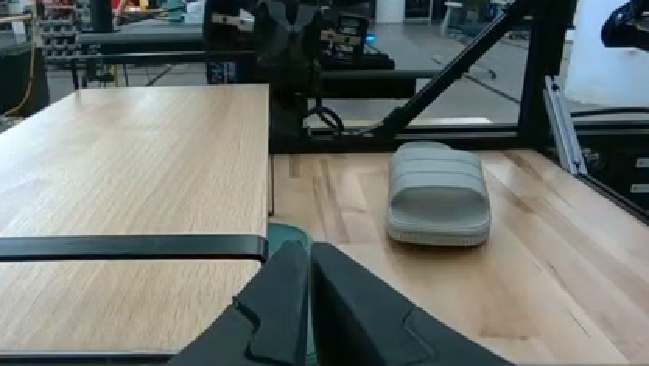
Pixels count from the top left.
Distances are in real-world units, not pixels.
[request] How far would I have to move to get from the spot at x=392, y=214 to the spot at x=237, y=321 in a straight line?
[reply] approximately 398 millimeters
[request] What's the camera's distance to the spot at x=599, y=223?
[reply] approximately 450 millimeters
[request] So is the spot at x=609, y=354 further from the camera than 200 millimeters, would you say?
[reply] yes
[request] how far is it the spot at x=545, y=30 to the spot at x=599, y=223
[reply] approximately 364 millimeters
